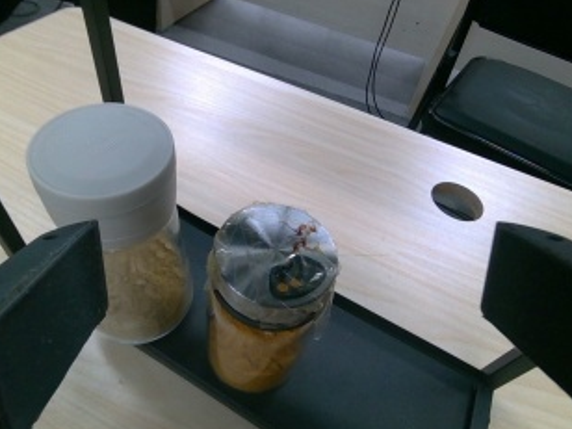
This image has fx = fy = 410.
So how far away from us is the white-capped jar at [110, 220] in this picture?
Approx. 0.210 m.
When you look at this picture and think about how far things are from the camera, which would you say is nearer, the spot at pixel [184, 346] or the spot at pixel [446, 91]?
The spot at pixel [184, 346].
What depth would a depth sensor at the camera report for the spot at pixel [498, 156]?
Approx. 0.982 m.
